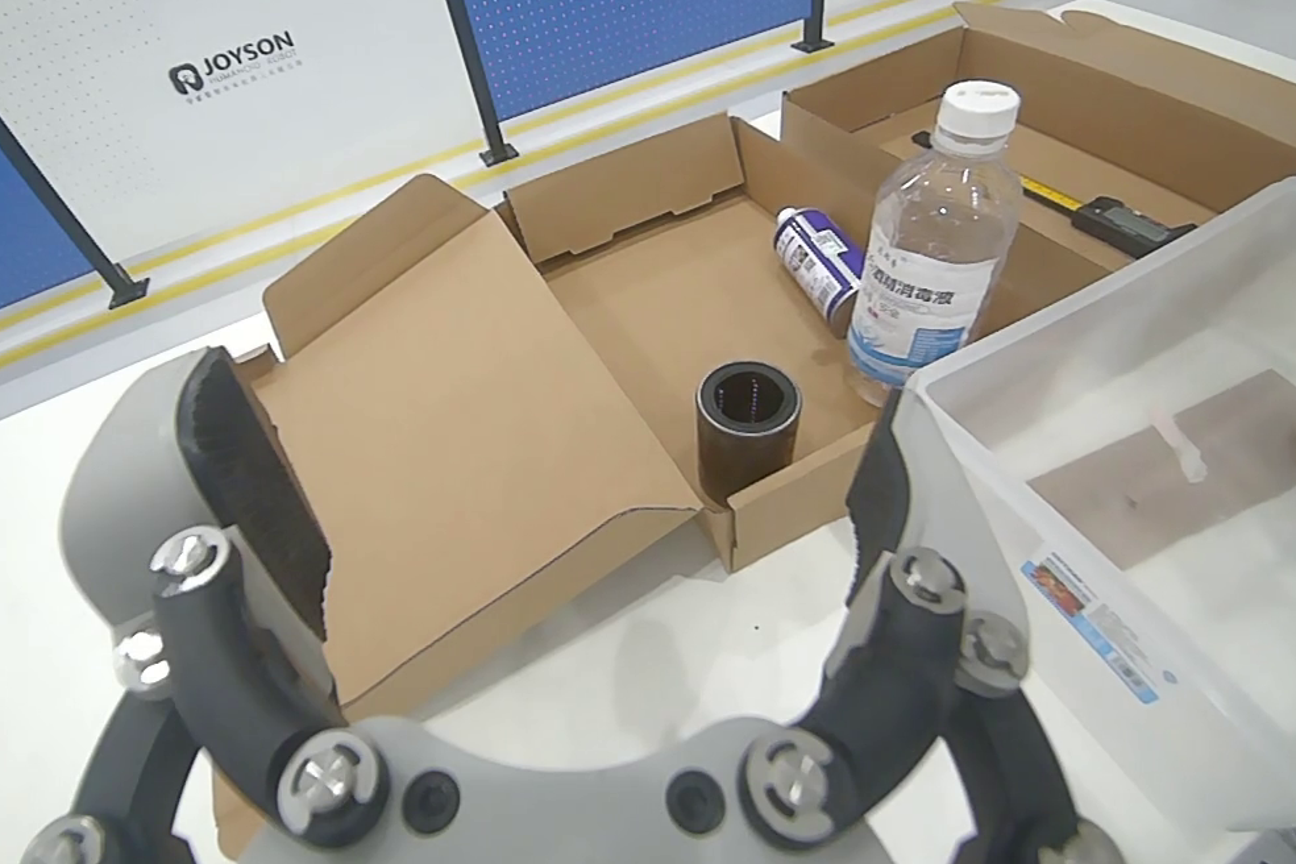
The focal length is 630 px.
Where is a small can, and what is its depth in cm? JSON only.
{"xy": [819, 257], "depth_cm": 41.8}
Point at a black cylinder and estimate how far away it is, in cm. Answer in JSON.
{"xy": [743, 426], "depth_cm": 29.9}
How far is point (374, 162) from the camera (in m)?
2.404
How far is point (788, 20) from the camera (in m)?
2.641
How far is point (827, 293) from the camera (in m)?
0.406
